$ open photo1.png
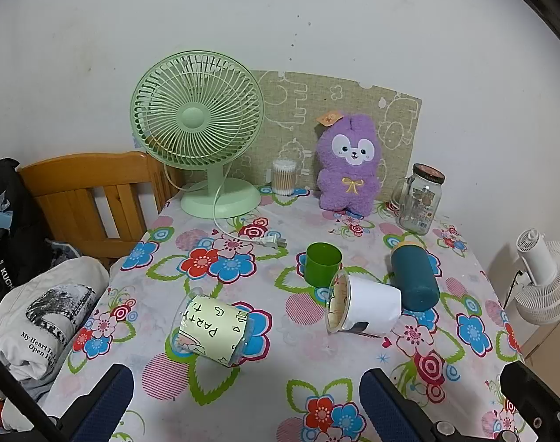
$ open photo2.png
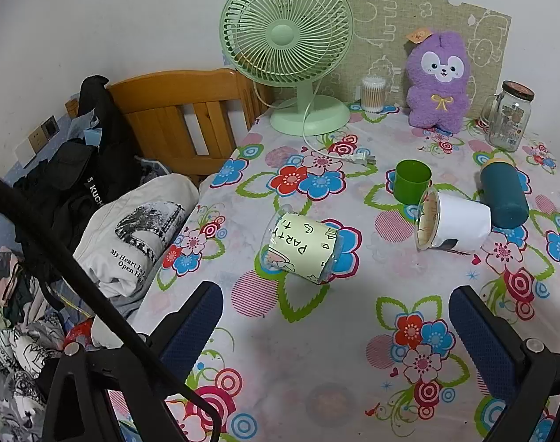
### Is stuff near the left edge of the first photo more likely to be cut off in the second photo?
No

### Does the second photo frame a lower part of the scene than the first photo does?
Yes

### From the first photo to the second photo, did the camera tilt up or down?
Down

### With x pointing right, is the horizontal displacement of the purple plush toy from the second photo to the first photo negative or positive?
Negative

